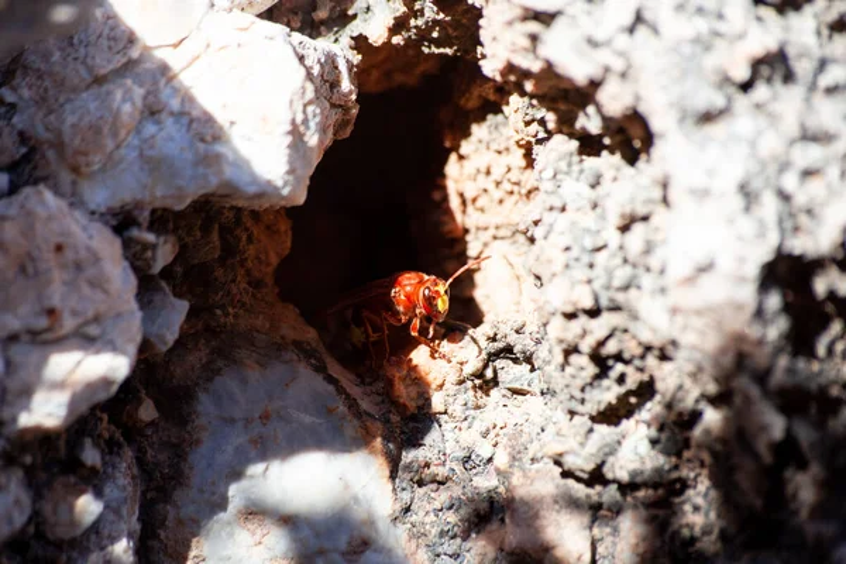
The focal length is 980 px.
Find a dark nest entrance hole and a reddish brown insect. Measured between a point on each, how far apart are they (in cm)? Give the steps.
Dark nest entrance hole: at (377, 205), depth ~ 21.9 cm
Reddish brown insect: at (402, 303), depth ~ 20.2 cm
Gap across the image ~ 2.3 cm
Depth gap = 21.9 - 20.2 = 1.7 cm
Straight-line distance = sqrt(gap across the image**2 + depth gap**2) = sqrt(2.3**2 + 1.7**2) = 2.9 cm
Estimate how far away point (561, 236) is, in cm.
14.0
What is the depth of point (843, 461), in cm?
12.4
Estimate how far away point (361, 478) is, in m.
0.151
